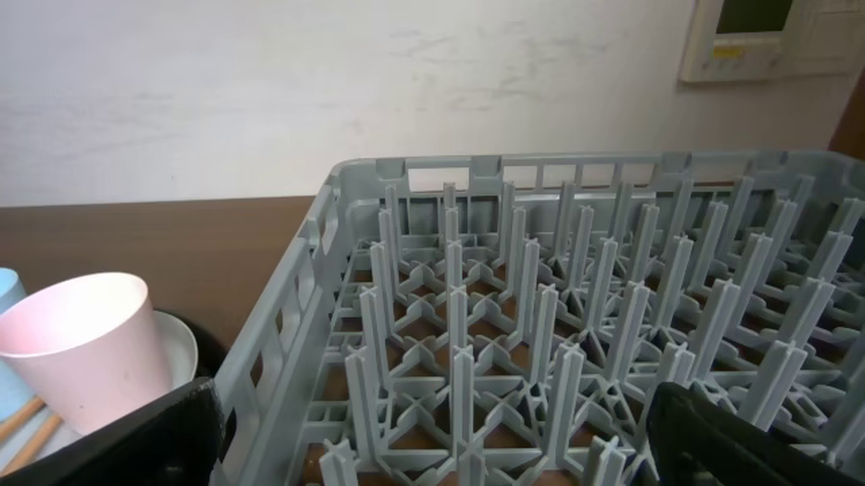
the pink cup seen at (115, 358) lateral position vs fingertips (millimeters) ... 179 left
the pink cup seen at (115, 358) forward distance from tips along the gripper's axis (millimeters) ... 124
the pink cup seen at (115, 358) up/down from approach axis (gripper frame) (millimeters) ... 92 down
